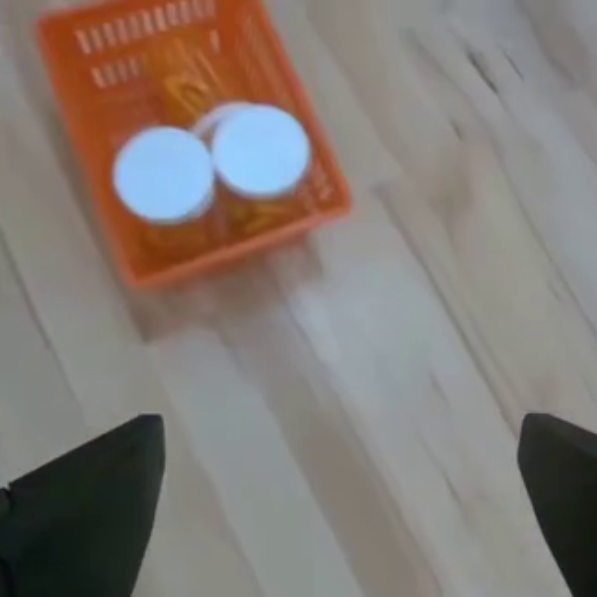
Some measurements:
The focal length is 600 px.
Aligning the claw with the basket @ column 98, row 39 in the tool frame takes 111 millimeters to the left and 92 millimeters up.
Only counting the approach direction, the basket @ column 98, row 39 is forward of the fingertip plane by 252 millimeters.
